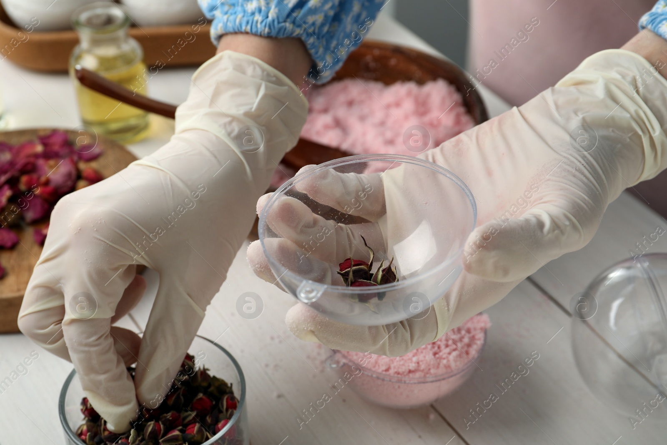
Depth-wise, the white latex glove at pixel column 160, row 235 or the wooden bowl at pixel column 388, row 74: which comes first?
white latex glove
Ignore everything else; how wide is the white latex glove at pixel column 160, row 235? (Unit: cm) Number only.
8.1
If you measured straight from the white latex glove at pixel column 160, row 235 to the wooden bowl at pixel column 388, row 74 with a ruler, what would you get? (Unit: cm) Number only.
27.2
